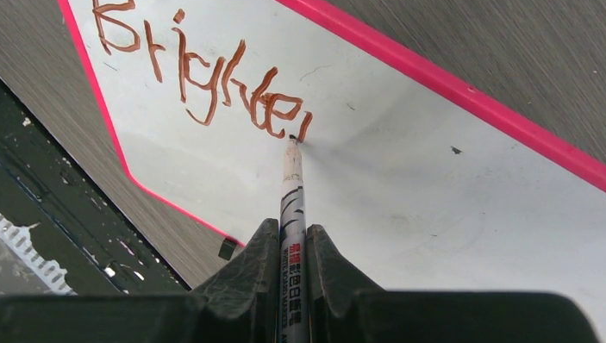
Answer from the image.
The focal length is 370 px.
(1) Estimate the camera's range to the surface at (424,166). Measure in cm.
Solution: I'd estimate 15.5 cm.
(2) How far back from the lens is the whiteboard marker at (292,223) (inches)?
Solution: Looks like 5.5 in.
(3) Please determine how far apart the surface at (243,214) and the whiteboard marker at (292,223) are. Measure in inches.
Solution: Roughly 6.2 in in a straight line.
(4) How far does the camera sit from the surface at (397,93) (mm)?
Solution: About 132 mm.
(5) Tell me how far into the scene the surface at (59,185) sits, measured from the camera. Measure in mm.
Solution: Approximately 391 mm.
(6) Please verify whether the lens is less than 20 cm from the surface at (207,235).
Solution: No.
